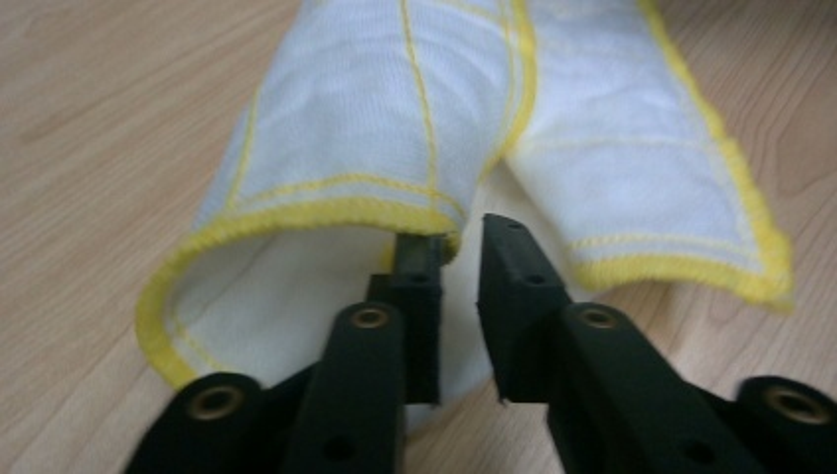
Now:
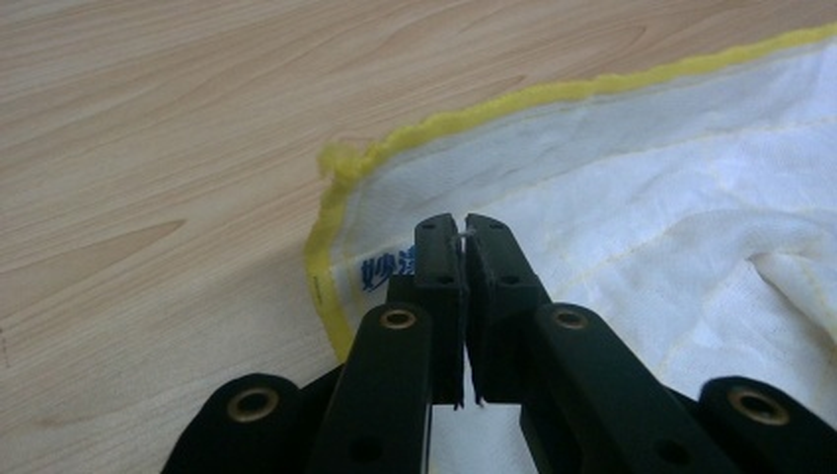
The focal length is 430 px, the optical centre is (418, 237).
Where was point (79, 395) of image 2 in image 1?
out of view
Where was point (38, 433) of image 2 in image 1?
out of view
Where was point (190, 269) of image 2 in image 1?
out of view
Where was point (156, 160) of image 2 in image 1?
out of view
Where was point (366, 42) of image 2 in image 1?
out of view
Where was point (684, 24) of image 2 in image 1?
out of view
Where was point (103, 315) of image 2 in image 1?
out of view
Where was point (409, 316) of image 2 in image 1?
on the gripper
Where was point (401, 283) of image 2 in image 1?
on the gripper
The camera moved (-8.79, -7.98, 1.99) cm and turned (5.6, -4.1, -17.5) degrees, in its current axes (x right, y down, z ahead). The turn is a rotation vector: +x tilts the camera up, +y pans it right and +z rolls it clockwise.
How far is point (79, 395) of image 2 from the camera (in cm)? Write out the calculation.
In image 1: out of view, so can't triangulate
Estimated depth: about 13.0 cm
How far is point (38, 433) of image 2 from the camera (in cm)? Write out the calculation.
In image 1: out of view, so can't triangulate
Estimated depth: about 12.4 cm
